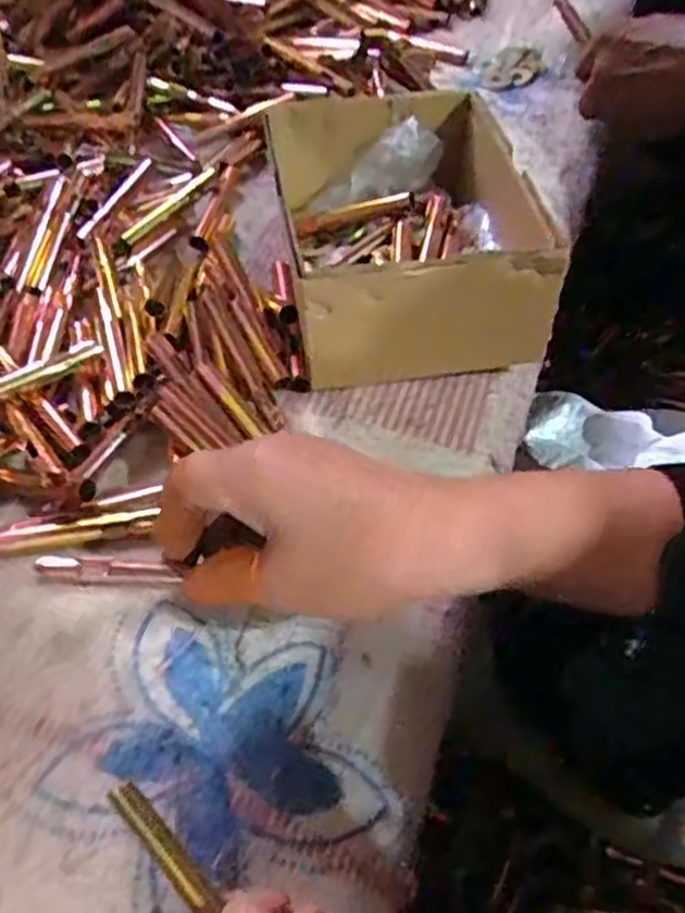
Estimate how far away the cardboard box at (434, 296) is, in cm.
45.9
